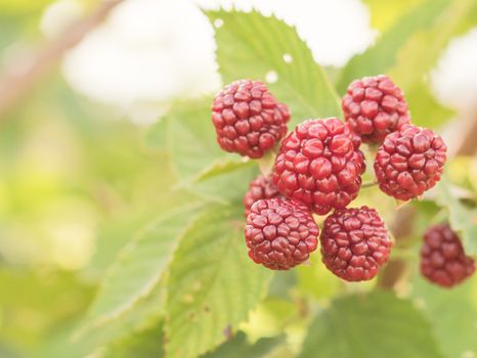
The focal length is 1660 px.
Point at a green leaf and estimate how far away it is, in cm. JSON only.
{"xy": [272, 56], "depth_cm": 39.3}
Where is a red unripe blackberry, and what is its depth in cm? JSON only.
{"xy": [320, 166], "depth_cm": 34.4}
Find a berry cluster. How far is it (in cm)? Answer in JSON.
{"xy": [333, 178], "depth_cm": 35.0}
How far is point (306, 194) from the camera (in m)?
0.35
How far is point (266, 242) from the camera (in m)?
0.34
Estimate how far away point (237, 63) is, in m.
0.40
